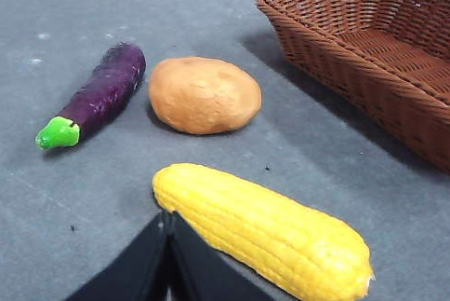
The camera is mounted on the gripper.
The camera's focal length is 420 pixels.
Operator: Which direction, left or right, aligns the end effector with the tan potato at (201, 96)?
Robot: right
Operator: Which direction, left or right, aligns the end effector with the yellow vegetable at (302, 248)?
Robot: right
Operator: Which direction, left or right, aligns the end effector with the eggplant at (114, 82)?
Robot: left
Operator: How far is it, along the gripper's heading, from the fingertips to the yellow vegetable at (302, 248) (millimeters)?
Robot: approximately 60 millimeters
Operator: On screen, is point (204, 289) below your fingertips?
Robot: yes
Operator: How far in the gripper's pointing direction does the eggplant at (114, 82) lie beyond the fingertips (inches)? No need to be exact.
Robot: approximately 10 inches
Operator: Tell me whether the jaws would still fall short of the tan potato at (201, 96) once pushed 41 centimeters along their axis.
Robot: no
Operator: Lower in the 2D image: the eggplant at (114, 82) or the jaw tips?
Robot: the jaw tips
